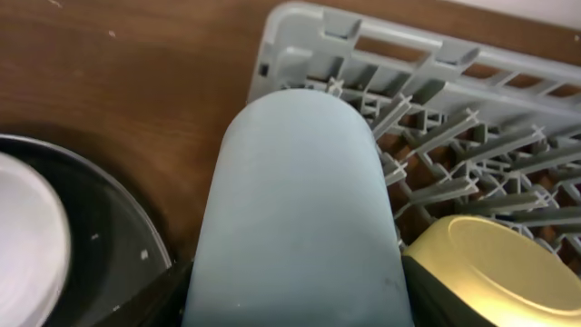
Do you think the blue cup near (295,182) or the dishwasher rack near (455,74) is closer to the camera? Answer in a sentence.
=> Weighing the blue cup near (295,182) against the dishwasher rack near (455,74) for camera distance, the nearer is the blue cup.
Check: pixel (430,297) nearer than 110 mm to camera? Return a boolean.
=> True
How much distance separates the camera from pixel (439,118)? Answer in a sentence.
=> From the look of it, pixel (439,118) is 301 mm from the camera.
